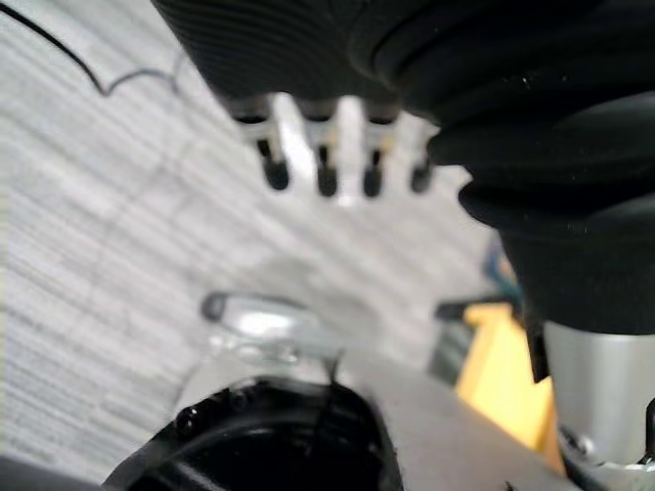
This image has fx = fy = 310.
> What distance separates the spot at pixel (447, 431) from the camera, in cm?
approximately 11.0 cm
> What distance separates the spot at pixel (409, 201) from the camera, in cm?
approximately 69.6 cm
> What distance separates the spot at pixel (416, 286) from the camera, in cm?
approximately 66.1 cm
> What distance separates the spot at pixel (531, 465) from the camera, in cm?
approximately 9.5 cm
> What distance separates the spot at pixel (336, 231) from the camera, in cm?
approximately 61.3 cm
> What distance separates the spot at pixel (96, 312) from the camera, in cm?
approximately 44.7 cm
